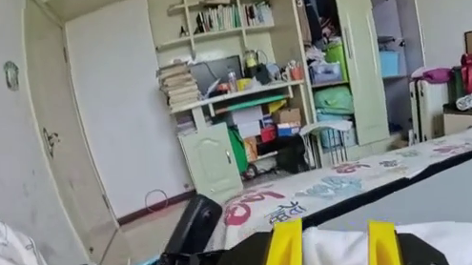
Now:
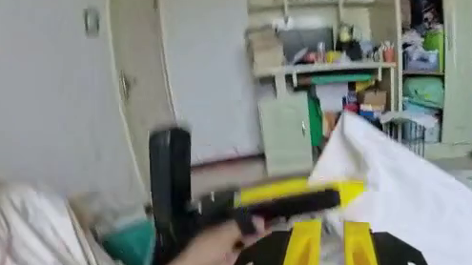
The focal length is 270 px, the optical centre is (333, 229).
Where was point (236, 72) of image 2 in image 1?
[152, 114]
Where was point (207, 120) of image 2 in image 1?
[129, 168]
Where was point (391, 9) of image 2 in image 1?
[292, 30]
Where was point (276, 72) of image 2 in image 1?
[193, 107]
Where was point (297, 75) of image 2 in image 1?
[214, 106]
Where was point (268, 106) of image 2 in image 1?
[190, 141]
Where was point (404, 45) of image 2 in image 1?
[308, 61]
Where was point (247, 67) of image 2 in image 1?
[163, 106]
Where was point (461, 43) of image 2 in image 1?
[360, 50]
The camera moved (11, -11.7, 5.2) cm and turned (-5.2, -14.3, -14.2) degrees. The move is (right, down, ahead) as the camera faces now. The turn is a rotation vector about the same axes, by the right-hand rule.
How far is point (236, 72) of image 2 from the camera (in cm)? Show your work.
Match in image 1: (152, 114)
Lens distortion: too large to triangulate
Depth by eye ≈ 248.2 cm
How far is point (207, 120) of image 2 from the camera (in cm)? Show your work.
Match in image 1: (129, 168)
Lens distortion: too large to triangulate
Depth by eye ≈ 269.1 cm
